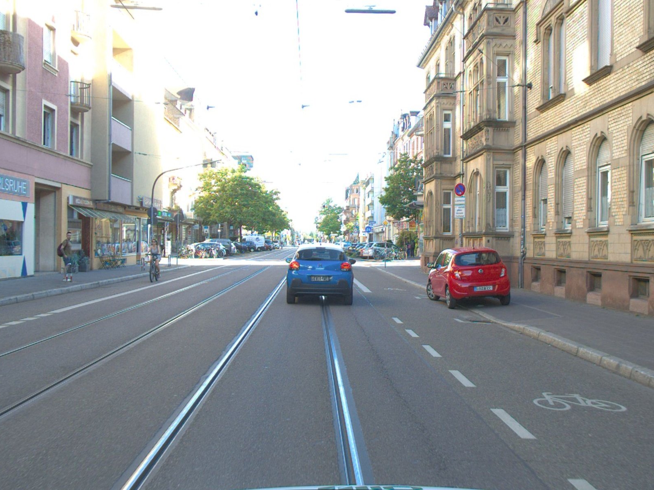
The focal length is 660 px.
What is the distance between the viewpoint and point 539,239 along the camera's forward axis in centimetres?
2066

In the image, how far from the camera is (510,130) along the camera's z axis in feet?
74.7

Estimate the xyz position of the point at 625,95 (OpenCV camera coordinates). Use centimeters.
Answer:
(673, -322, 1477)

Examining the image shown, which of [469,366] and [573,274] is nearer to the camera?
[469,366]

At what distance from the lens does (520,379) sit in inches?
306

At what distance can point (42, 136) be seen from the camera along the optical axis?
2652 cm

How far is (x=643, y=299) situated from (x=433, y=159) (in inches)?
753

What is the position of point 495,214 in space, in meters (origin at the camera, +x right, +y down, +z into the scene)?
(5.86, -0.99, 22.84)

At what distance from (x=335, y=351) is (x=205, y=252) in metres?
50.3

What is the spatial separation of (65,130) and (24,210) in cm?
539

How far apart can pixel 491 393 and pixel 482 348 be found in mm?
3241

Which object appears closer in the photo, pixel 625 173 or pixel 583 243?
pixel 625 173

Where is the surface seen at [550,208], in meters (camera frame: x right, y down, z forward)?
(6.67, -1.03, 19.63)

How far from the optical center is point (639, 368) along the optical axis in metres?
8.24

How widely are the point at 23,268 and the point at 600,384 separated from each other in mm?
22641

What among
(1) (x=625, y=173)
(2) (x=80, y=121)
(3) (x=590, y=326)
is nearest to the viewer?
(3) (x=590, y=326)

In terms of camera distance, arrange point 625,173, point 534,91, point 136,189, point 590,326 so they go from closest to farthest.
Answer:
point 590,326, point 625,173, point 534,91, point 136,189

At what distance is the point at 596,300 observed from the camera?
16.1 m

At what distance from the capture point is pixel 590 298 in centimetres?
1651

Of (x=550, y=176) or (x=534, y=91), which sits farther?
(x=534, y=91)

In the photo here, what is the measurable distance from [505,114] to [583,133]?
6493mm

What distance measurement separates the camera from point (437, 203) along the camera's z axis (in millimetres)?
32126

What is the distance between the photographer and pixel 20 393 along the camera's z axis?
6668mm
